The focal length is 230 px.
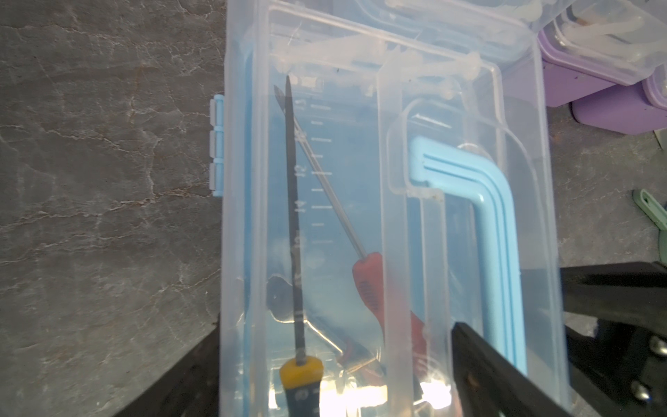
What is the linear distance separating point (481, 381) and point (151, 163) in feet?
0.72

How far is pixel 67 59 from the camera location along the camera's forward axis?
0.16 m

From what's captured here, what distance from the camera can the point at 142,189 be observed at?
6.54 inches

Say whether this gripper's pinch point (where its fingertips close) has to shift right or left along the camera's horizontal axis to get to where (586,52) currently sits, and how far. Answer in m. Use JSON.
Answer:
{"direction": "right", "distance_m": 0.219}

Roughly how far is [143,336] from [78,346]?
0.04 metres

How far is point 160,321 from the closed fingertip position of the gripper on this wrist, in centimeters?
14.2

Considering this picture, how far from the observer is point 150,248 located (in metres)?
0.17

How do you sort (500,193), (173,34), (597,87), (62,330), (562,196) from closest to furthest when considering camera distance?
(500,193)
(62,330)
(173,34)
(597,87)
(562,196)

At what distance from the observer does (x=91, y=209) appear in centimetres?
15.7

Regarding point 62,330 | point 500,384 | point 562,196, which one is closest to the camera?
point 500,384

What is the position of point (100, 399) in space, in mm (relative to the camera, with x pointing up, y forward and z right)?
(-118, 151, -152)

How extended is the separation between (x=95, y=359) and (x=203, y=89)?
0.621 feet

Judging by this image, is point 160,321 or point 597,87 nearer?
point 160,321

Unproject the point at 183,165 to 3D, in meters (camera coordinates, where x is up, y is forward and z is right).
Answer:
(0.028, 0.175, -0.113)

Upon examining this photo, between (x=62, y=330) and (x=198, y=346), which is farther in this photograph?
(x=62, y=330)

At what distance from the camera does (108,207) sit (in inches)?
6.28

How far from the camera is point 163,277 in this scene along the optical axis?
16.6cm

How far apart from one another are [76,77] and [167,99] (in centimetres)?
5.5

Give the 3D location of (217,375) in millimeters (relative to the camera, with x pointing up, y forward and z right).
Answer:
(-55, 81, -40)

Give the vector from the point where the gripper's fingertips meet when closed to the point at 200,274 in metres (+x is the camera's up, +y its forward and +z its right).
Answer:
(0.003, 0.077, -0.099)

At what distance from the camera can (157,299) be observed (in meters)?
0.16

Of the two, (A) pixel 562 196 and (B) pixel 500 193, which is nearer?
(B) pixel 500 193

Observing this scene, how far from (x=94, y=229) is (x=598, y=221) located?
0.54m

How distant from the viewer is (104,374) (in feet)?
0.50

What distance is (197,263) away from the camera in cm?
17.2

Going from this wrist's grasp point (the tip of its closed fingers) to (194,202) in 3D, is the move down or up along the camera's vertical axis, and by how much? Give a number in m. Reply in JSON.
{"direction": "up", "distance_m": 0.053}

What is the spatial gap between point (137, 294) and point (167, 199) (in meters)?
0.06
